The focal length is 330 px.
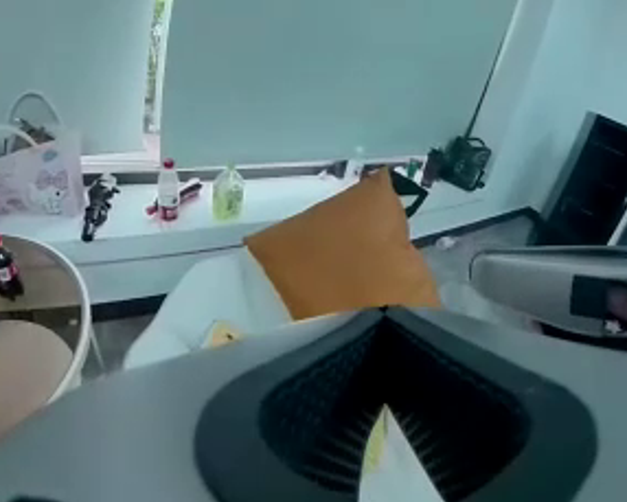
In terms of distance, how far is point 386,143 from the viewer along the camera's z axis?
1.561 meters

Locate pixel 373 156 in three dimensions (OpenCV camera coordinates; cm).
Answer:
(29.3, -46.0, 157.1)

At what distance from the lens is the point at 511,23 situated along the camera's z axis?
1.373 metres

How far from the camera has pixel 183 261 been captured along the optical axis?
1173 mm

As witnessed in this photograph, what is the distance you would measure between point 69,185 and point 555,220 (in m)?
2.521

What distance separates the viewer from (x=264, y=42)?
97.5cm

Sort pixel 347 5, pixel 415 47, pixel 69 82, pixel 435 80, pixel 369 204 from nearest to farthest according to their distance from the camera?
1. pixel 369 204
2. pixel 69 82
3. pixel 347 5
4. pixel 415 47
5. pixel 435 80

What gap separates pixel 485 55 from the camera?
1.464m

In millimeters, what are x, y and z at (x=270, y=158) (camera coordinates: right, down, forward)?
(-179, -362, 1306)

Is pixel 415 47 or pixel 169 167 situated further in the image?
pixel 415 47

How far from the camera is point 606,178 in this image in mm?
1511

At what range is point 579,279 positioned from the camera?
12.7 cm

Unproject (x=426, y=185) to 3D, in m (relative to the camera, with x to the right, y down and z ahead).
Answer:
(0.610, -0.342, 1.706)

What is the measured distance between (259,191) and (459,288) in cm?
113.9

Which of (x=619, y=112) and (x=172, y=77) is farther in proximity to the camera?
(x=619, y=112)

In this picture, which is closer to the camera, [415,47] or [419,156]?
[415,47]

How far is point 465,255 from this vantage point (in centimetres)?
193.6

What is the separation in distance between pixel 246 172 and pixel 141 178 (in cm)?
41.3

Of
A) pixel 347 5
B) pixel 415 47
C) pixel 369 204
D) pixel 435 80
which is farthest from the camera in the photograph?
pixel 435 80

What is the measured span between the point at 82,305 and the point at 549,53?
234.1 cm

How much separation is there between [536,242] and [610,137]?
34.79 inches

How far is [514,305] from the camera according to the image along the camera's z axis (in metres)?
0.158

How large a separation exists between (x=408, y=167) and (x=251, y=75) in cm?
101.2
